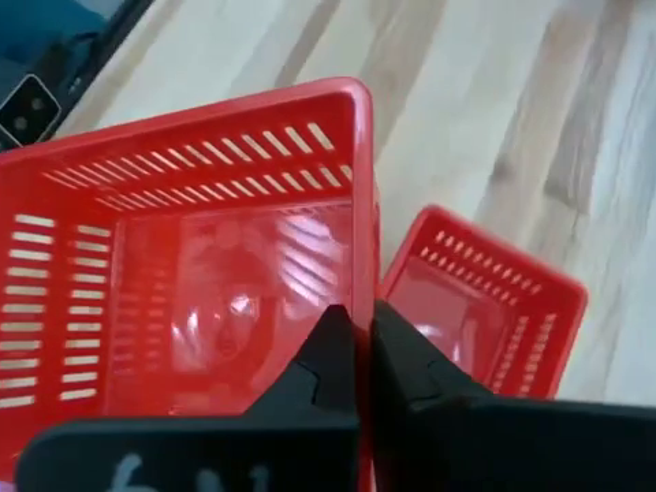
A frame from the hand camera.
1. 30 centimetres — is the spot at pixel (86, 258) closer than that to the camera? (Y/N)
Y.
2. is the spot at pixel (448, 215) behind the spot at pixel (390, 379) depth-wise
(Y/N)
Y.
3. Give an estimate of the distance between the spot at pixel (388, 253) and the spot at pixel (138, 347). A rough figure will do. Say it as you would aloud.
Twenty centimetres.
